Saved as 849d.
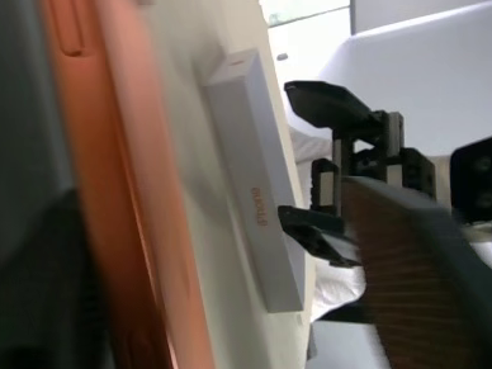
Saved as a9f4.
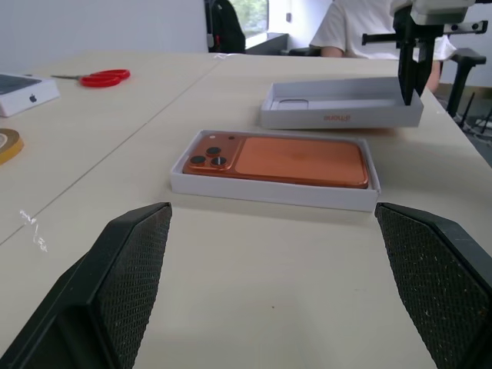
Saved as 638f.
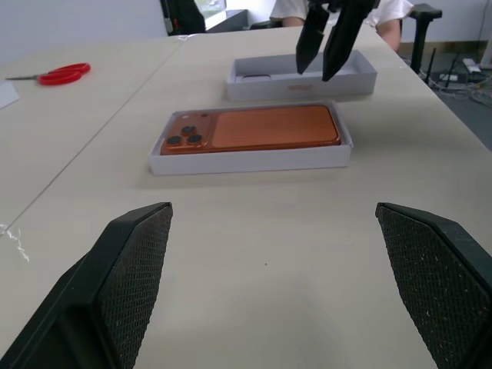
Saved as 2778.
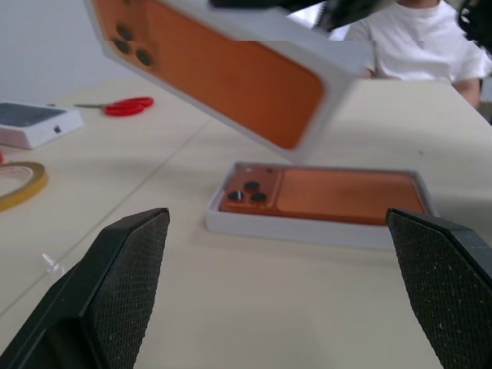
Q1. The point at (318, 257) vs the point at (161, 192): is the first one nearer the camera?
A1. yes

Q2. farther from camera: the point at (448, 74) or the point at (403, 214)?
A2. the point at (448, 74)

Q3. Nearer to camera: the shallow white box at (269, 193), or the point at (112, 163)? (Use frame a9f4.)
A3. the shallow white box at (269, 193)

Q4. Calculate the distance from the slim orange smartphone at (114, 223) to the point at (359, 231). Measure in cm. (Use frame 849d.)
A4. ~5.0 centimeters

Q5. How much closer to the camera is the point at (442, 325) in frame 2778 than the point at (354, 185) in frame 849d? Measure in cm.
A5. 2.9 centimeters

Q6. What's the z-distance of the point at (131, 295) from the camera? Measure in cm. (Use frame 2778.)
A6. ~7.2 centimeters

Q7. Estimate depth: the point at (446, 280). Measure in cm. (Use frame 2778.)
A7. ~7.1 centimeters

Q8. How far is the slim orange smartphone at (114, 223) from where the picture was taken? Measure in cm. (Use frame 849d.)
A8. ~6.7 centimeters

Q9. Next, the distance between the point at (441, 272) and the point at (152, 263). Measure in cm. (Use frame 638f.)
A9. ~7.3 centimeters

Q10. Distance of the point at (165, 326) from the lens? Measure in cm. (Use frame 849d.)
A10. ~7.1 centimeters

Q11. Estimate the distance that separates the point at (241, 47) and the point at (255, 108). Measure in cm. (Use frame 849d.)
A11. ~14.0 centimeters

